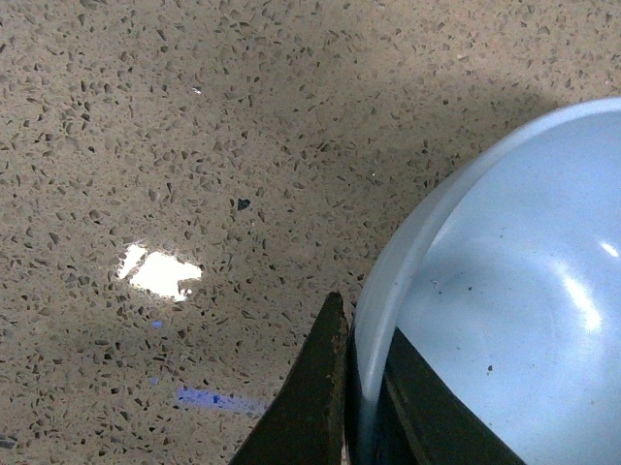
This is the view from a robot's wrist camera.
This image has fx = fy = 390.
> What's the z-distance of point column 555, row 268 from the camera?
Around 13.1 centimetres
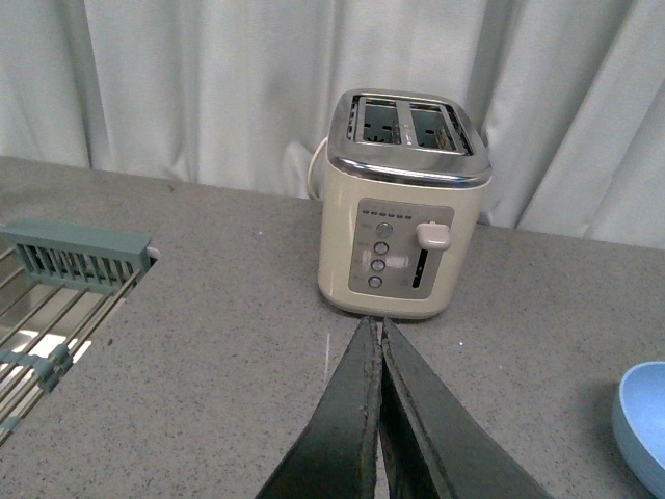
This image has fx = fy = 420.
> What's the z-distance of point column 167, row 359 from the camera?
Around 39.6 centimetres
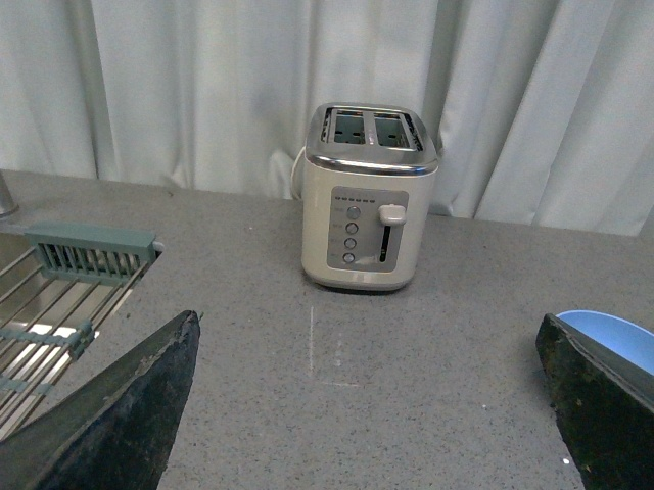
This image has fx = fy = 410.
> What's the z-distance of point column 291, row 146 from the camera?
Around 71.2 centimetres
